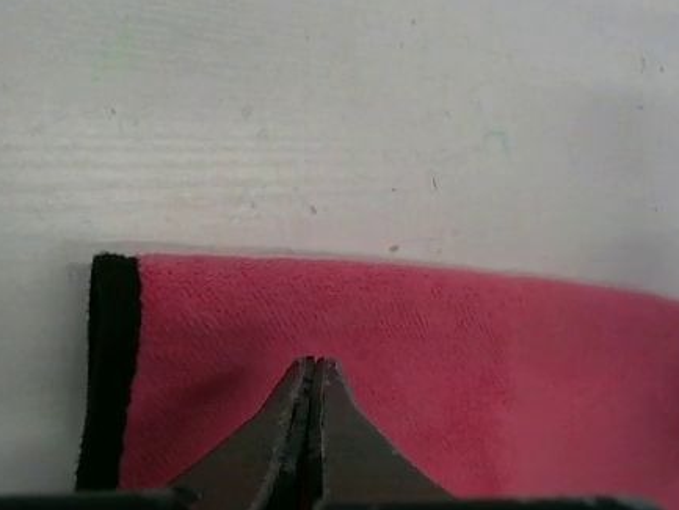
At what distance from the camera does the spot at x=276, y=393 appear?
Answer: 11.7 centimeters.
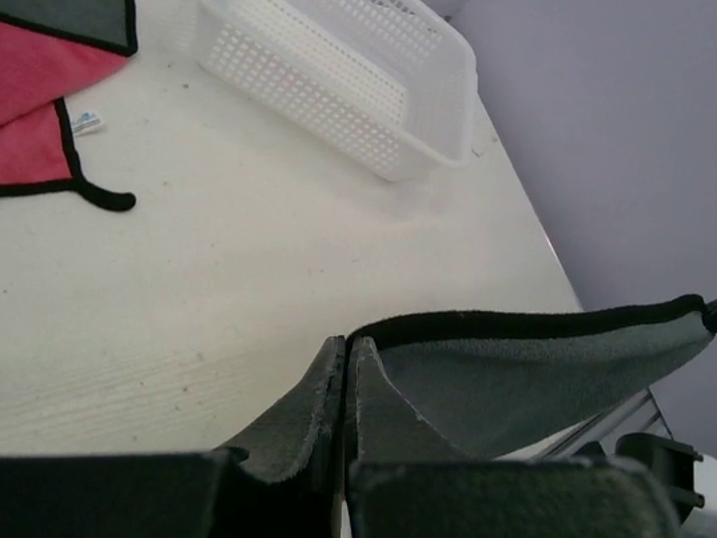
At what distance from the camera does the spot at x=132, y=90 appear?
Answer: 49.8 centimeters.
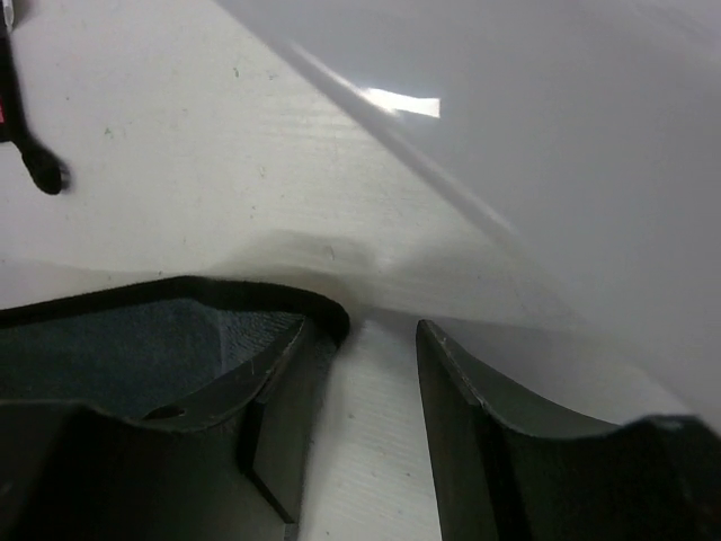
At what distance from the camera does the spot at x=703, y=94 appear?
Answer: 10.0 centimeters.
